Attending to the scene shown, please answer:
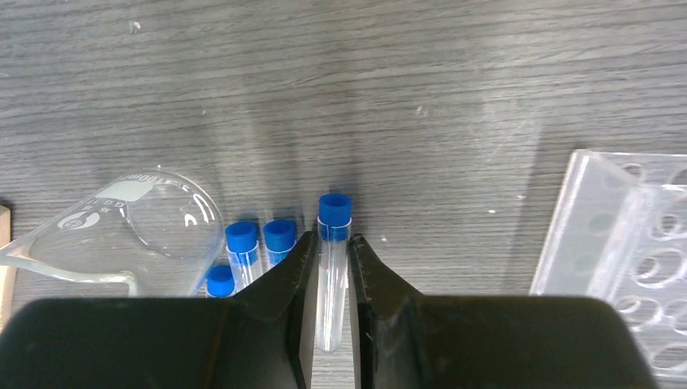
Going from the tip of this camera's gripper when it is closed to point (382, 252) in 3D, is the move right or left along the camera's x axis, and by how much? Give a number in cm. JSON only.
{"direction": "right", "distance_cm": 2.2}

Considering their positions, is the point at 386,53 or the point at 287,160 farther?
the point at 287,160

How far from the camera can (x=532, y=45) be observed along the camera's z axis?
111mm

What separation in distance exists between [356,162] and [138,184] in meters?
0.081

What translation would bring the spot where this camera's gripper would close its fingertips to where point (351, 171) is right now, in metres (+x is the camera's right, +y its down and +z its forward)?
(0.008, -0.029, -0.012)

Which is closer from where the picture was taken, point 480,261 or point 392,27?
point 392,27

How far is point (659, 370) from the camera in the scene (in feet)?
0.548

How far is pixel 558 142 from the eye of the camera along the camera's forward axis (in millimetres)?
124

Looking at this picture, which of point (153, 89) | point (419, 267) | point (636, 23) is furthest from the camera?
point (419, 267)

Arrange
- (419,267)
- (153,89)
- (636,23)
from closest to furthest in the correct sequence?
(636,23) < (153,89) < (419,267)

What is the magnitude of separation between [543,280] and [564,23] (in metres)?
0.101

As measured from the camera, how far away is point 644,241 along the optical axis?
0.445ft

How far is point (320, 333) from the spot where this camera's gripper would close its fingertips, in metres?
0.055

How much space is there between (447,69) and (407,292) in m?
0.076

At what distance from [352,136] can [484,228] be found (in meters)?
0.066

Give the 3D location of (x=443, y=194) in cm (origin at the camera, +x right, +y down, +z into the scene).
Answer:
(4.1, -0.2, 13.8)

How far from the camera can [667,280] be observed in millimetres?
143

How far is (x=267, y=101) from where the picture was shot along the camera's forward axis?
12.8 cm

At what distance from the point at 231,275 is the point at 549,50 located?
0.496 feet

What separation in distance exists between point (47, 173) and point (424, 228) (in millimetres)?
164

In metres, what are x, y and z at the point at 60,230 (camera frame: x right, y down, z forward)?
(-0.081, 0.009, 0.100)

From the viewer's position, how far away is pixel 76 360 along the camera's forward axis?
0.030 meters

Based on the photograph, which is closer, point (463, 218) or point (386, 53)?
point (386, 53)

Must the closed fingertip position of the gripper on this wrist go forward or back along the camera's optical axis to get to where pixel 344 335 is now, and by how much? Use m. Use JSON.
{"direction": "forward", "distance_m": 0.029}

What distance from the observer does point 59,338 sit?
3.2 centimetres

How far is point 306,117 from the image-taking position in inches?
5.09

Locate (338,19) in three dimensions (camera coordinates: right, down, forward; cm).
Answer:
(0.0, -5.8, 11.3)
